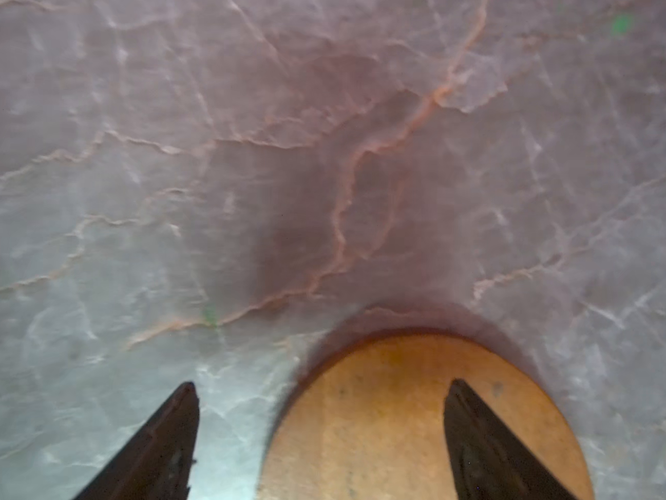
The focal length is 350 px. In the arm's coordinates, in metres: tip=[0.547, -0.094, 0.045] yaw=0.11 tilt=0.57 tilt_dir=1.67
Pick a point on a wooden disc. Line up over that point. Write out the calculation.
Wooden disc: at (358, 457)
Going straight down, the gripper lands at: (312, 382)
Gap right in the picture ≈ 0.015 m
Gap up in the picture ≈ -0.022 m
Picture right, in the arm's axes = (cos(yaw), sin(yaw)) = (cos(0.11), sin(0.11)) = (0.994, 0.110)
Picture up, in the arm's axes = (-sin(yaw), cos(yaw)) = (-0.110, 0.994)
Move = gap right × picture right + gap up × picture up = 0.015 × (0.994, 0.110) + (-0.022) × (-0.110, 0.994) = (0.017, -0.020) m
New position = tip + move = (0.547, -0.094) + (0.017, -0.020) = (0.564, -0.114) m
Length of the move = √(0.017² + (-0.020)²) = 0.026 m
Lined up before moving (within 0.02 m)? 0.026 ≥ 0.02, so no
